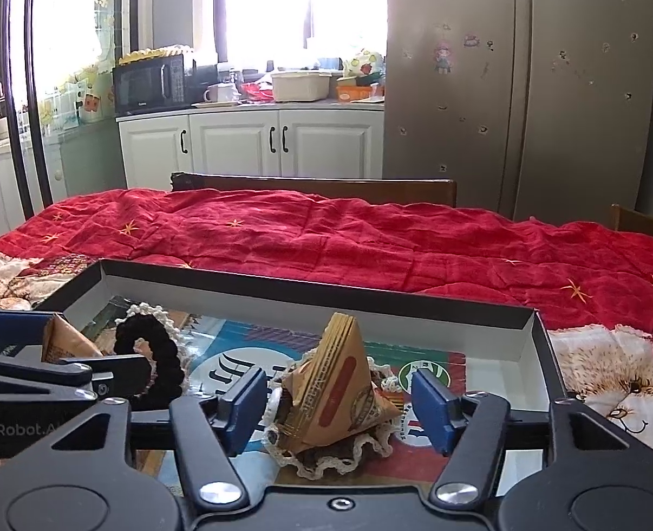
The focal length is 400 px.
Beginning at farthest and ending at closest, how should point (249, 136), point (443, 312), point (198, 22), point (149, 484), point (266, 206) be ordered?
point (198, 22) > point (249, 136) > point (266, 206) > point (443, 312) > point (149, 484)

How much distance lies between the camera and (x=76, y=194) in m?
1.766

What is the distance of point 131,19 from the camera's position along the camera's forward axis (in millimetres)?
1805

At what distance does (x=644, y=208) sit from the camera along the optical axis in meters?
1.098

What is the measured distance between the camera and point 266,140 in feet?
5.525

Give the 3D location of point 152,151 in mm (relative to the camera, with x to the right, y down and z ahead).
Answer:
(-865, -567, 1826)

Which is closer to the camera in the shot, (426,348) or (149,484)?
(149,484)

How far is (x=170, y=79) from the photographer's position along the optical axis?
164.8 centimetres

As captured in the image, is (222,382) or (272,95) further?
(272,95)

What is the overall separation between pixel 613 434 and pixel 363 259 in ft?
0.959

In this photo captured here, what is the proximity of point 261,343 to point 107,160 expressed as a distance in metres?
2.150

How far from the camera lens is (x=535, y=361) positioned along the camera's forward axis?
0.650 feet

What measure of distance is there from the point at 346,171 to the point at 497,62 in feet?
2.606

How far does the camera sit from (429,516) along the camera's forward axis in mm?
50

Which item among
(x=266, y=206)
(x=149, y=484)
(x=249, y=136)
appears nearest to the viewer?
(x=149, y=484)

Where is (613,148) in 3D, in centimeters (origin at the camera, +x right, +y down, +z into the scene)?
(92.7, -39.0, 103.2)

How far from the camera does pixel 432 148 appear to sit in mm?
1202

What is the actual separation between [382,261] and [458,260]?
0.073 m

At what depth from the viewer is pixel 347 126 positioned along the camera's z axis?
1580 mm

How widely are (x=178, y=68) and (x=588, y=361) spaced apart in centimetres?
190.9

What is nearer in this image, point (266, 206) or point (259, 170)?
point (266, 206)

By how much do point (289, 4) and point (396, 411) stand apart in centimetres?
218.2

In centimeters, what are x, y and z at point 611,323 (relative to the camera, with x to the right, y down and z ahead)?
(22.0, 4.3, 25.3)
